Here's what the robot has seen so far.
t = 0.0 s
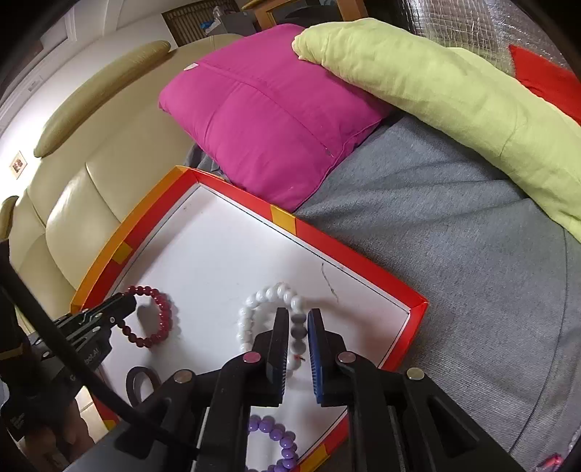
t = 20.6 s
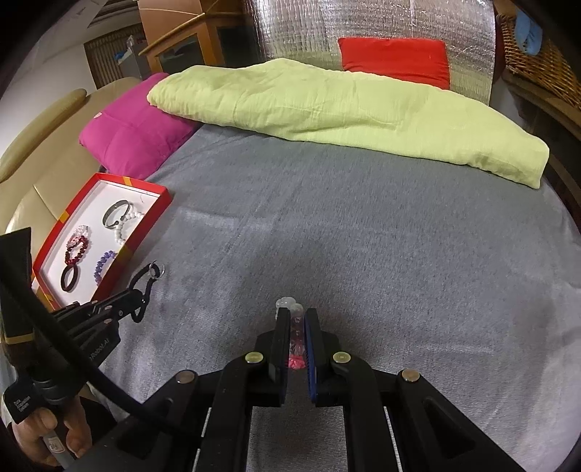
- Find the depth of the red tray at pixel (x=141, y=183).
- 12.4 inches
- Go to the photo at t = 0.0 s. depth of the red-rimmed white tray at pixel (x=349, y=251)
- 5.8 inches
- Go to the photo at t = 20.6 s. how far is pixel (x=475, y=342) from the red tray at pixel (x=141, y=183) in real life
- 20.0 inches
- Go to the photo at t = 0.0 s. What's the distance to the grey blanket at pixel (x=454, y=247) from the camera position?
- 6.3 inches
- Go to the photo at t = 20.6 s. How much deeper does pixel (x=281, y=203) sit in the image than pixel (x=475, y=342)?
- 5.4 inches
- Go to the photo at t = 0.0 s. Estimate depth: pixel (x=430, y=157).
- 9.2 inches
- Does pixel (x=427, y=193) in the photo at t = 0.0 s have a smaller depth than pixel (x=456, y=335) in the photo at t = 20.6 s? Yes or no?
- no
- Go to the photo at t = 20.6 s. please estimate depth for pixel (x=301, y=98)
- 12.6 inches
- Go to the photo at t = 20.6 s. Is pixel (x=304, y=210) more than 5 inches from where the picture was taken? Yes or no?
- yes
